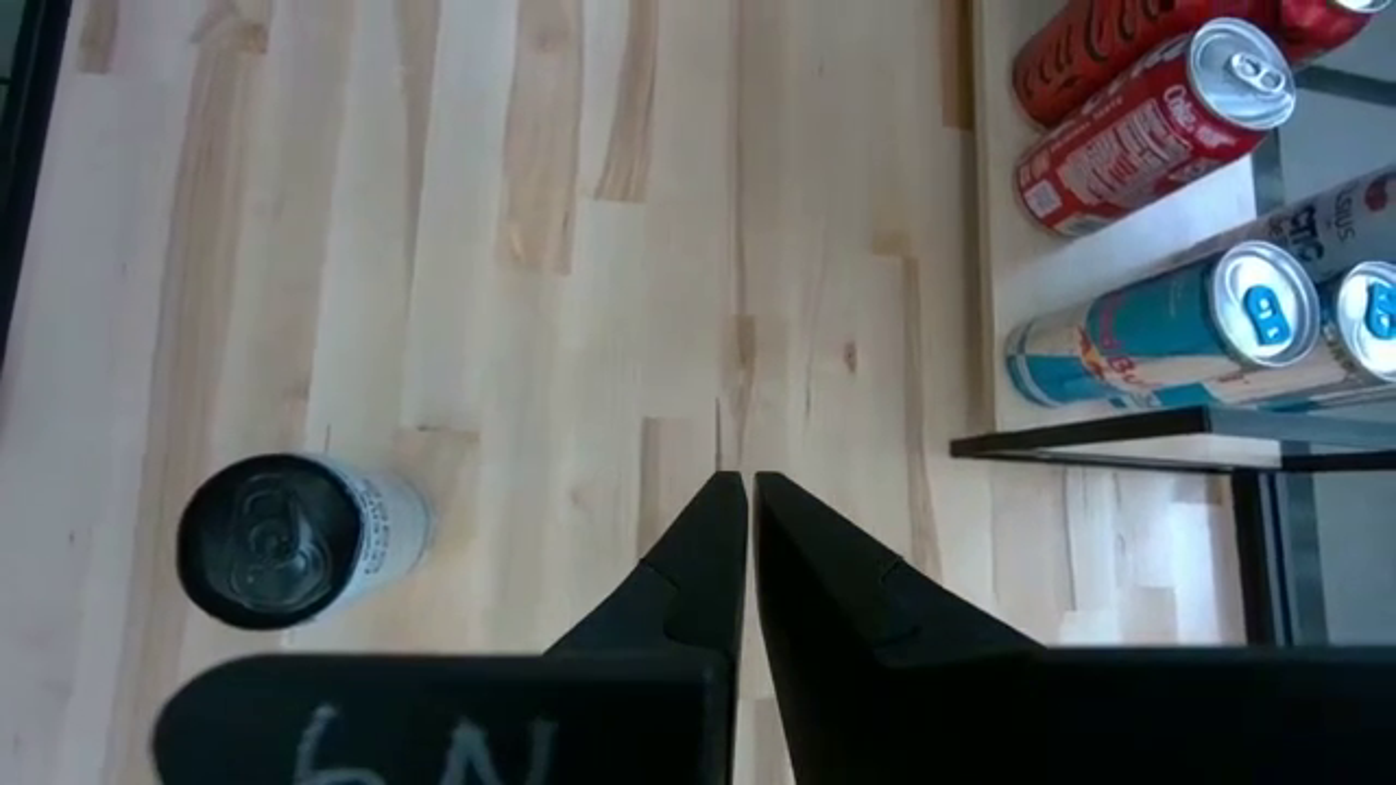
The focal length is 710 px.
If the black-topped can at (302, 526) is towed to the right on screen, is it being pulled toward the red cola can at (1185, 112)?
yes
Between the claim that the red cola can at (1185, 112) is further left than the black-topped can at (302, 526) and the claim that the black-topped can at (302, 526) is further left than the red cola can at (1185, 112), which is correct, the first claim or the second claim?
the second claim
